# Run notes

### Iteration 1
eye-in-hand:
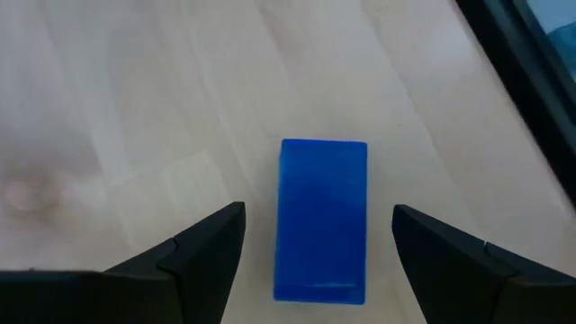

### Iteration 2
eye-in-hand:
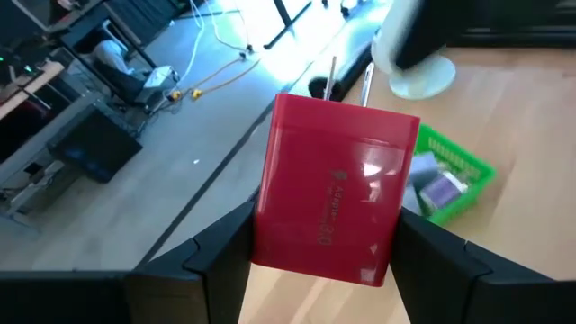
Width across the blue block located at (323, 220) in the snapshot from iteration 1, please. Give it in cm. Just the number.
3.4
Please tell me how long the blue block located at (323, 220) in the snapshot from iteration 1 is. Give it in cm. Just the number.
6.1
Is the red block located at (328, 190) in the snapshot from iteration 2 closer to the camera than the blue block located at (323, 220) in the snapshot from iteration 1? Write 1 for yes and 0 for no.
1
